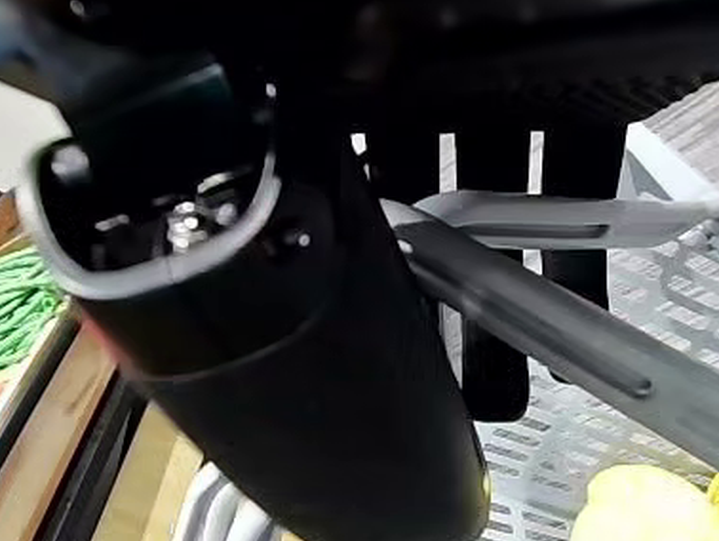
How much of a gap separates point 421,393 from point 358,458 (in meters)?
0.010

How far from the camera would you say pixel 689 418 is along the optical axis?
2.86 inches

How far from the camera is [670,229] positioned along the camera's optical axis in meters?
0.109

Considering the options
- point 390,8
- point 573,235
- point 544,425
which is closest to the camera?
point 390,8

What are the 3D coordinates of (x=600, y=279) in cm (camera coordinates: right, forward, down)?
(4.6, 10.6, 0.1)

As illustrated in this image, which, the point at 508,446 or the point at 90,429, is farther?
the point at 90,429

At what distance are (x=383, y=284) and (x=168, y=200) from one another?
0.022 m

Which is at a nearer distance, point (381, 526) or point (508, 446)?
point (381, 526)

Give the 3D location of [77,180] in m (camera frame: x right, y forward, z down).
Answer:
(-0.026, 0.060, -0.008)

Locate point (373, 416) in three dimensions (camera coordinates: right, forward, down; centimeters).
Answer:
(0.2, 6.2, 1.6)

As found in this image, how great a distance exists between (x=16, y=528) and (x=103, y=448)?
0.291 ft

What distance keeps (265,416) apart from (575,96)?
47 millimetres

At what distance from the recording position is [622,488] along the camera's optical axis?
0.955 ft

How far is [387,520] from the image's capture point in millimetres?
72

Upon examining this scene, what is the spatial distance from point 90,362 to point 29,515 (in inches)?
5.39

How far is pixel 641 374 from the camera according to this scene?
73mm

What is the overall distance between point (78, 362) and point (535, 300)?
524mm

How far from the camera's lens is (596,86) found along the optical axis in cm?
5.8

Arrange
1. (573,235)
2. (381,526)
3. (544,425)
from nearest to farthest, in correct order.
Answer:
(381,526)
(573,235)
(544,425)

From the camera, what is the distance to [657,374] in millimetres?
73

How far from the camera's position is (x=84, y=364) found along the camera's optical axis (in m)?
0.529

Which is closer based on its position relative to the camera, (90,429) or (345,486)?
(345,486)

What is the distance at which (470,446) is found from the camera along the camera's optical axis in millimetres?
76
